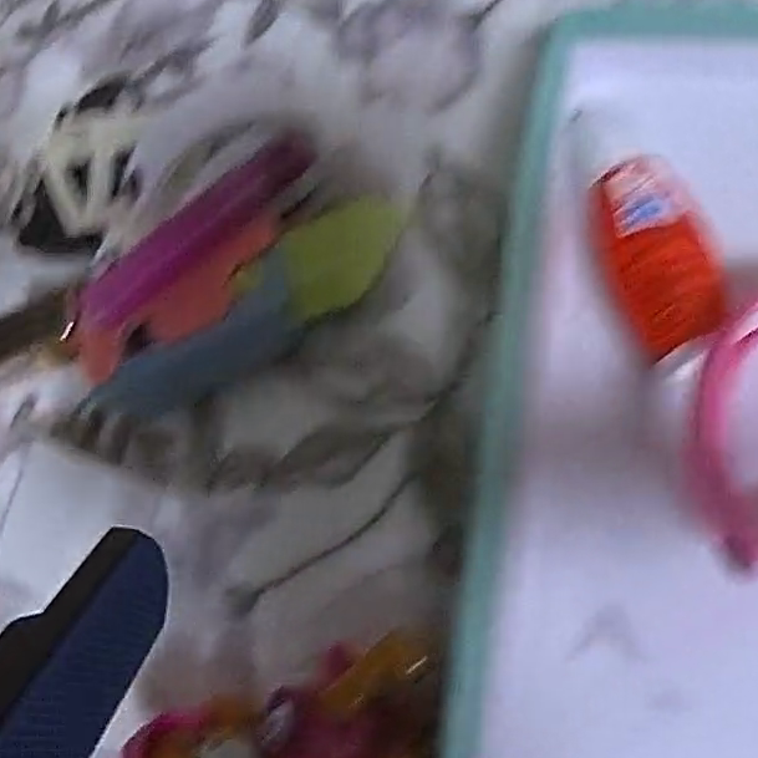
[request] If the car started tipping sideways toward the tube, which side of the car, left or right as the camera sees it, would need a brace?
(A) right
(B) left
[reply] (A)
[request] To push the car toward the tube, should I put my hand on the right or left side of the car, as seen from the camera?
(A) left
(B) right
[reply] (A)
